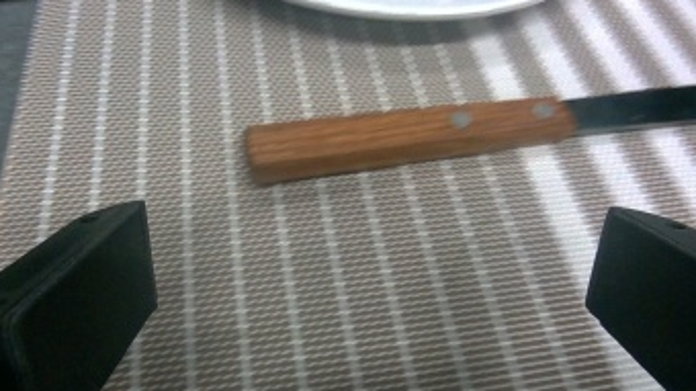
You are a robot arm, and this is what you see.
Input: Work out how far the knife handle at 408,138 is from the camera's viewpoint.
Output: Approximately 12.8 centimetres.
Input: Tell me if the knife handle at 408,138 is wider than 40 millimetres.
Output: No
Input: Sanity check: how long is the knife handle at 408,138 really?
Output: It's about 10.1 centimetres long.
